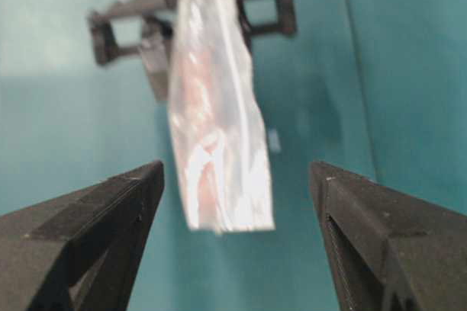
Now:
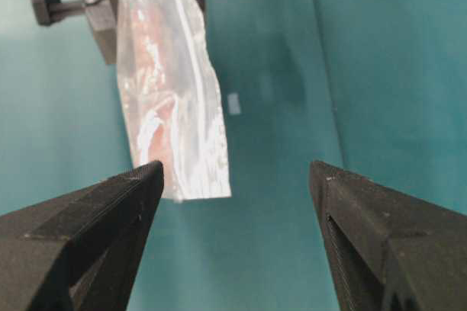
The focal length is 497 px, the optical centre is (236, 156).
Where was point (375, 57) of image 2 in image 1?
[413, 98]
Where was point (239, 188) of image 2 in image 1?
[280, 225]
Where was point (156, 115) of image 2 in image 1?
[203, 150]
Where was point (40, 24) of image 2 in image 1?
[98, 65]
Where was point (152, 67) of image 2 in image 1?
[201, 105]
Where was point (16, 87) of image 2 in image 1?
[74, 121]
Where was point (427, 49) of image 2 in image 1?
[466, 92]
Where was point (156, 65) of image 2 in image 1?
[205, 103]
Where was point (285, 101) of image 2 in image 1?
[325, 139]
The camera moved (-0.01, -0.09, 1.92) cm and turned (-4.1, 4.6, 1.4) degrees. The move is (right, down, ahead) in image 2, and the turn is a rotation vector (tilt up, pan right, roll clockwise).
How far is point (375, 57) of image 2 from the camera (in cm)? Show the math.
Match in image 1: (413, 98)
Lens distortion: small
Without the rotation = (413, 98) rotated by (4.1, -4.6, -1.4) degrees = (369, 60)
Disparity in x = 369 - 375 = -6 px, too small to triangulate
Estimated depth ~ 43.5 cm
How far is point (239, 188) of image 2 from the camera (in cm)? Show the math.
Match in image 1: (280, 225)
Lens distortion: small
Without the rotation = (280, 225) rotated by (4.1, -4.6, -1.4) degrees = (241, 188)
Disparity in x = 241 - 239 = 2 px, too small to triangulate
Estimated depth ~ 41.7 cm
